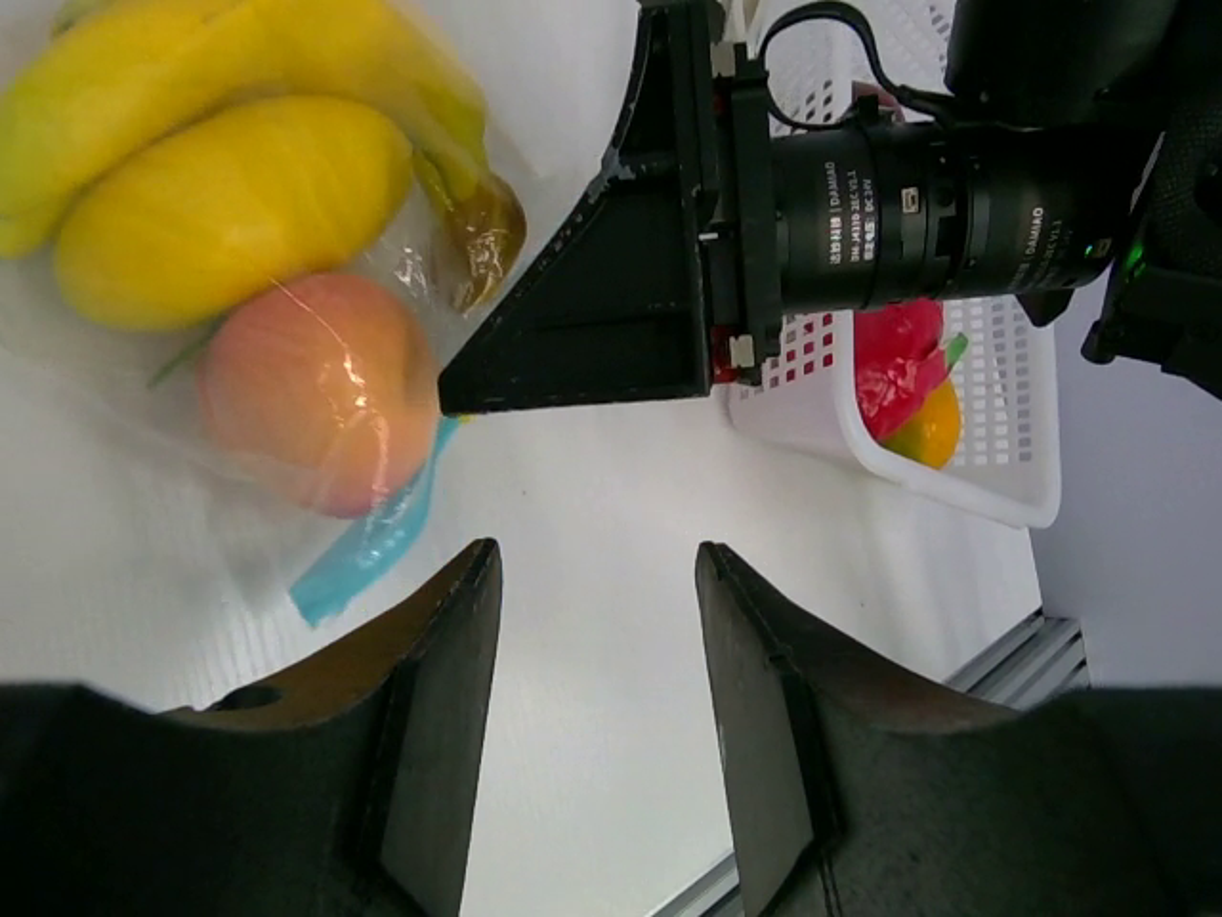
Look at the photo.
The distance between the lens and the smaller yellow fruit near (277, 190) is 215 mm.
